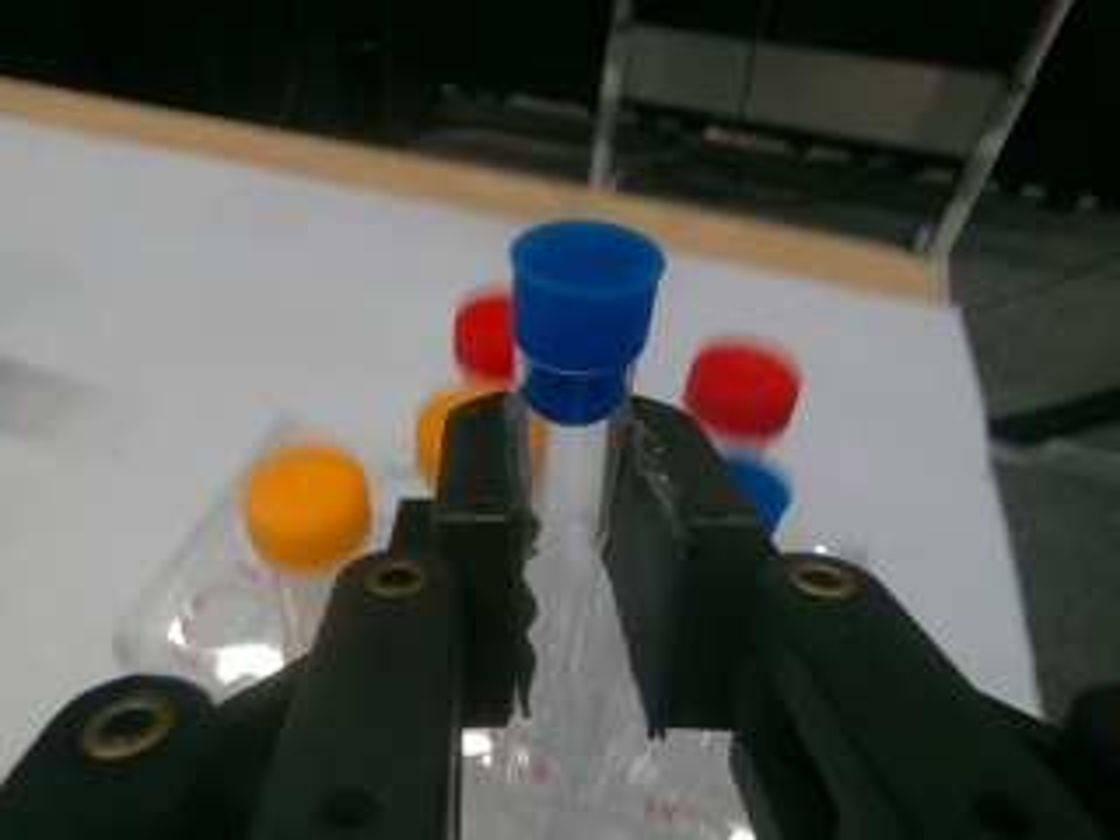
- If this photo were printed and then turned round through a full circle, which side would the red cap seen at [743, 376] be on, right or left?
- Right.
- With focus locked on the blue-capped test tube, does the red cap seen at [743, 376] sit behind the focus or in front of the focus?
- Behind the focus.
